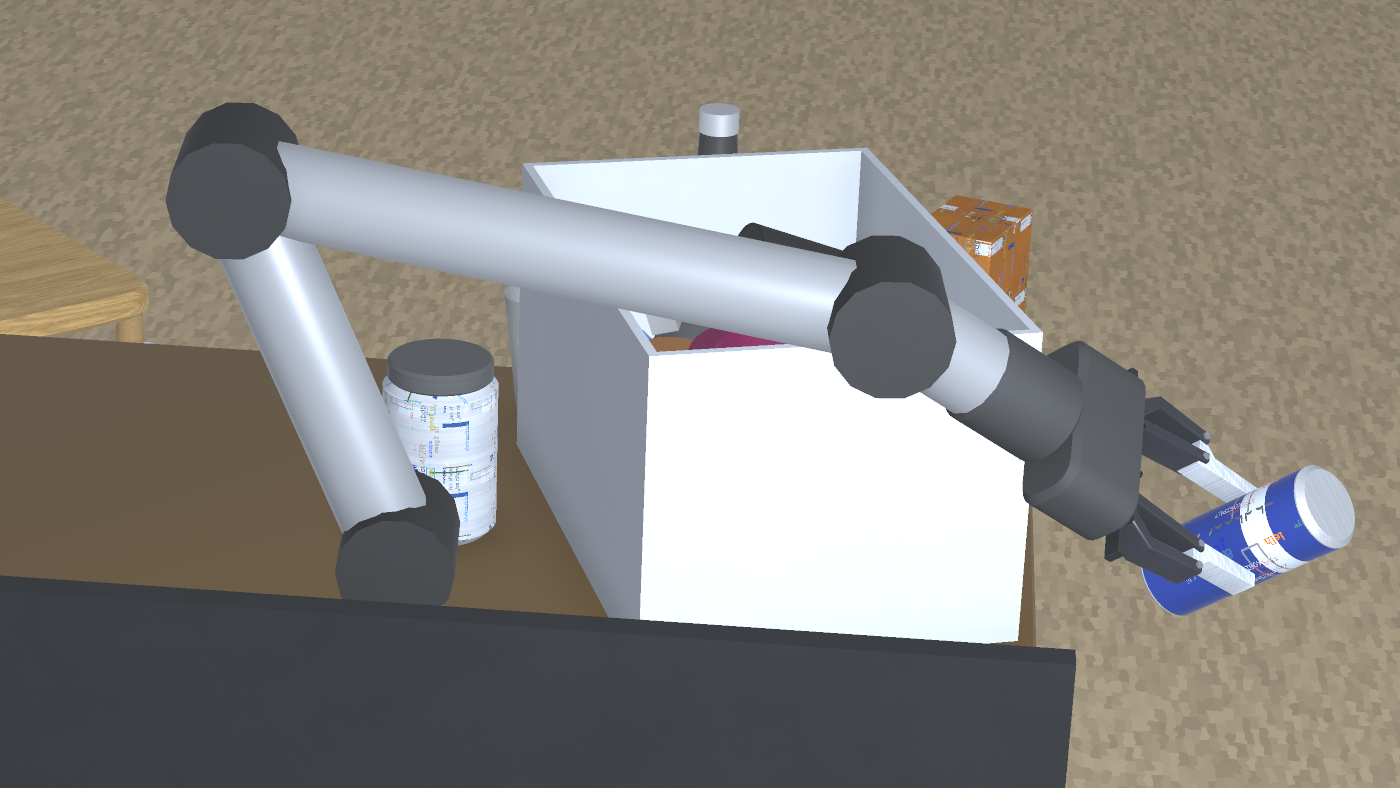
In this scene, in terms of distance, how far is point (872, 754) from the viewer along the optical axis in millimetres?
2022

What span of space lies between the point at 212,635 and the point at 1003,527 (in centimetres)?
54.2

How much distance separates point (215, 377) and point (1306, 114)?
3.561m

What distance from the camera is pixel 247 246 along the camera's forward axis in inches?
78.21

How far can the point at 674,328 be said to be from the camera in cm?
247.6

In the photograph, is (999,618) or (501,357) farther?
(501,357)

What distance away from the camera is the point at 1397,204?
5.483 metres

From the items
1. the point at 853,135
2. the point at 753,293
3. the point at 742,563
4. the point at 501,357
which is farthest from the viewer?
the point at 853,135

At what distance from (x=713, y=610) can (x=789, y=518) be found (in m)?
0.078

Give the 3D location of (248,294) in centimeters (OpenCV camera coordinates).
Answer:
(-26.3, -5.8, 201.5)

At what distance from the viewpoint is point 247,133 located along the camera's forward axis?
1983mm

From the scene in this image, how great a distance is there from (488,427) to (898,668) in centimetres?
48.2

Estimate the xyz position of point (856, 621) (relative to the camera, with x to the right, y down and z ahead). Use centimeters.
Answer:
(10.2, 14.9, 226.2)

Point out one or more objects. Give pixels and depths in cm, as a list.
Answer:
- can [1264, 534]: 207.1 cm

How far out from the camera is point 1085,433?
2.010 m

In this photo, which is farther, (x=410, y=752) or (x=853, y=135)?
(x=853, y=135)

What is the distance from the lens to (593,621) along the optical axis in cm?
201.9

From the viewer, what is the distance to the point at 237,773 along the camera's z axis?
81.11 inches
